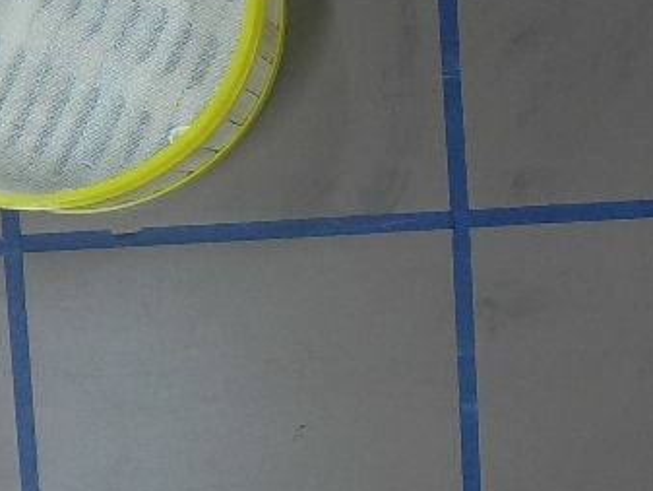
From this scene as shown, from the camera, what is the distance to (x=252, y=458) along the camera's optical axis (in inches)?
19.76

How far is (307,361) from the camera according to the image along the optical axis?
0.495 meters

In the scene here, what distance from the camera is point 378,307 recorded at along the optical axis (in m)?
0.489

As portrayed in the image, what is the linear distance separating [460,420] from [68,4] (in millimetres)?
298

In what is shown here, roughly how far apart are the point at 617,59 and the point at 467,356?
0.589 ft

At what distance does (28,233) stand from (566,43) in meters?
0.309

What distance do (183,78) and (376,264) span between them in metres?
0.139

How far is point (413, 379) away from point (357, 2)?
20.6 centimetres

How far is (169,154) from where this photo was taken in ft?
1.414

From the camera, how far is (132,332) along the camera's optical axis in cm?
50.4

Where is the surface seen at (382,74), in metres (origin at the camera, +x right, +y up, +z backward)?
(0.030, 0.092, -0.481)

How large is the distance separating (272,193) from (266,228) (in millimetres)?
19

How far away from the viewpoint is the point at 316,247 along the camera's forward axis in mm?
491

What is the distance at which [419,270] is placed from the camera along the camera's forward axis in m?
0.485

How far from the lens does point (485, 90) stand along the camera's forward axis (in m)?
0.475

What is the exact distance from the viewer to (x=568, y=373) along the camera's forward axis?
480 millimetres

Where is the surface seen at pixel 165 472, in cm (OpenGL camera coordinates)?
(-8.8, -12.5, -50.8)

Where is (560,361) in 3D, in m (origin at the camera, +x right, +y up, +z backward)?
(0.128, -0.064, -0.480)
